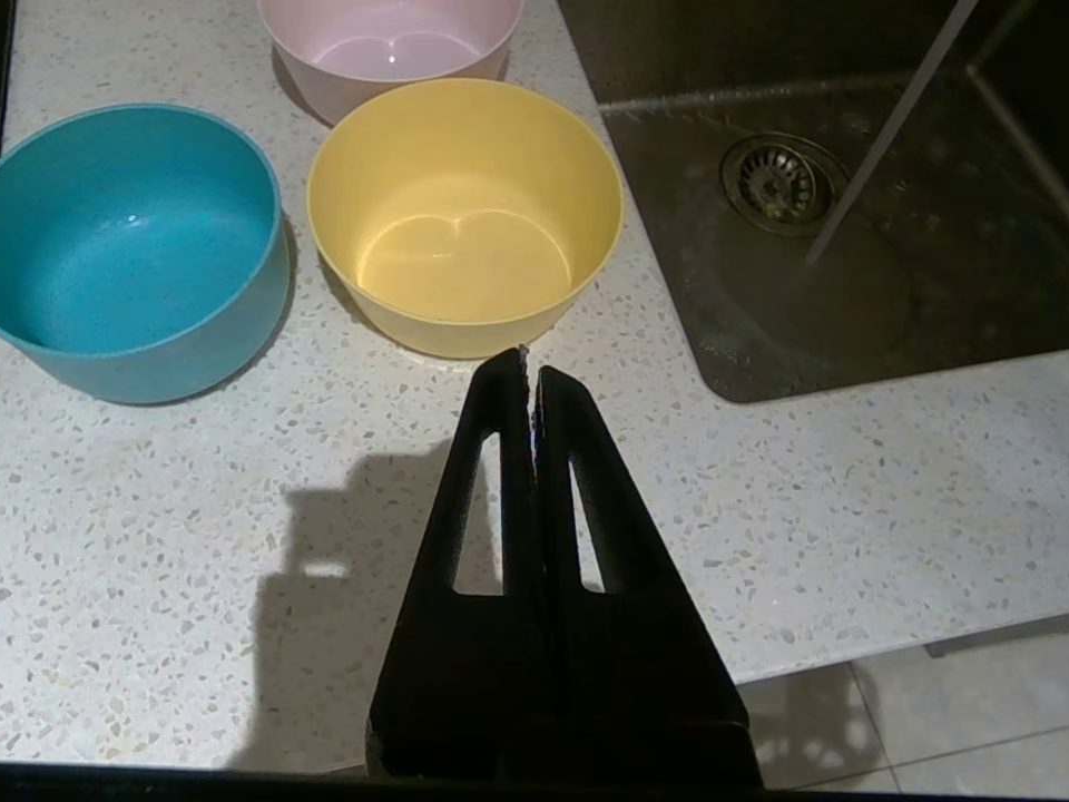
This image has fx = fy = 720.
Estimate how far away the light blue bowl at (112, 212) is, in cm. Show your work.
Real size ≈ 11.6 cm
Endpoints: (96, 110), (144, 403)
Size in pixels = √((144 − 96)² + (403 − 110)²) = 297 px
Depth = focal length × real size ÷ size in pixels = 720 × 11.6 ÷ 297 = 28.1 cm
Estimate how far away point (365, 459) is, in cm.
26.6
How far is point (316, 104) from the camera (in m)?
0.327
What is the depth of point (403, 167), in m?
0.305
